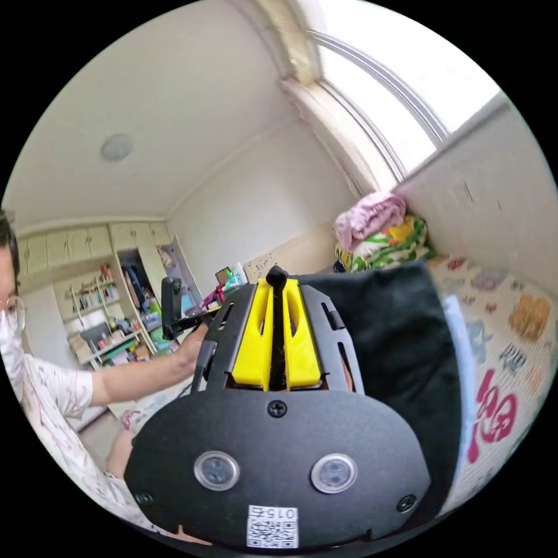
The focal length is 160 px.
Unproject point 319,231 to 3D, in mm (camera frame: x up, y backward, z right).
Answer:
(811, -2353, 647)

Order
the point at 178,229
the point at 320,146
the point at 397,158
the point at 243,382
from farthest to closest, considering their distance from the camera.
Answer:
the point at 178,229 > the point at 320,146 > the point at 397,158 > the point at 243,382

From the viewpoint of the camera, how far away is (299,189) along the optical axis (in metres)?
2.273

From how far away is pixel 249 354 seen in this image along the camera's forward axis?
0.068m

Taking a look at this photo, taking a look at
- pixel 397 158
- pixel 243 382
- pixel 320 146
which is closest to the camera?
pixel 243 382

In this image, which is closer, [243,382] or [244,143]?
[243,382]

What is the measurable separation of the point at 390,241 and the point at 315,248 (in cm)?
145.4

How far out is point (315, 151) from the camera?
2.043m

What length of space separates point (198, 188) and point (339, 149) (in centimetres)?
263.8

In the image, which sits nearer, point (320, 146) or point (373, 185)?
point (373, 185)

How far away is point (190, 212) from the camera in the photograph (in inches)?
113.16

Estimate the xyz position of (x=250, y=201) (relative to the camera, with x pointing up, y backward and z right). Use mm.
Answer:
(1403, -2521, -440)

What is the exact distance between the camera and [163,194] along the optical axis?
2.387m

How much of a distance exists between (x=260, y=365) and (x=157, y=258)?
3573mm

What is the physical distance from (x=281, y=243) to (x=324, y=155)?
1.598m

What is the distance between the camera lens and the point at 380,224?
104.0 cm

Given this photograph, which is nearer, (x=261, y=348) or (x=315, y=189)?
(x=261, y=348)

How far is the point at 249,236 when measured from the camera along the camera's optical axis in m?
2.663

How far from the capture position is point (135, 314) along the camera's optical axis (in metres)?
2.070

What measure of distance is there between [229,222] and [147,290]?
6.537 feet

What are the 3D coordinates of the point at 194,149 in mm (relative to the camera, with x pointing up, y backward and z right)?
(2104, -1838, -1276)

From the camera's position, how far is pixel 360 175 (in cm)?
138.9

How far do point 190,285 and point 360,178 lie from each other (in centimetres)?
345.2
